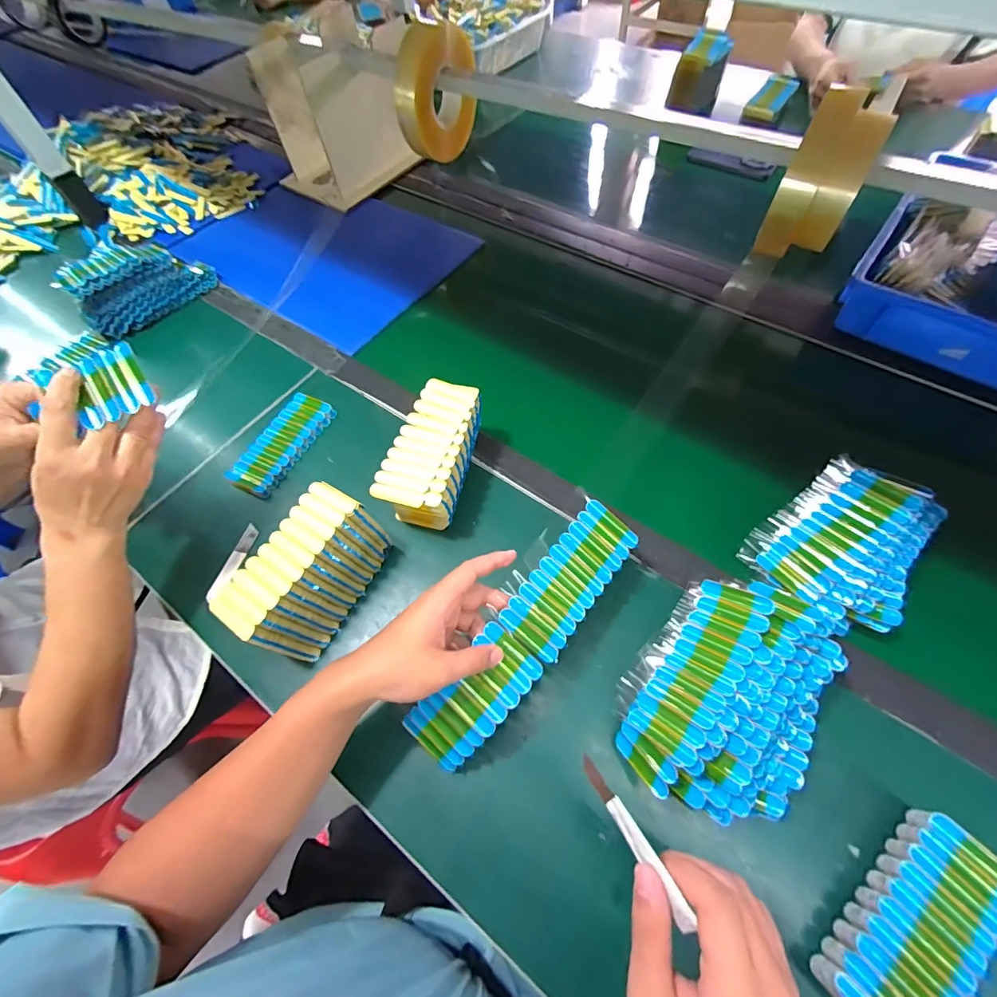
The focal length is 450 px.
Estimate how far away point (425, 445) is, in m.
0.488
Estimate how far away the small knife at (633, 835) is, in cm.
28.1
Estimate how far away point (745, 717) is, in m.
0.349
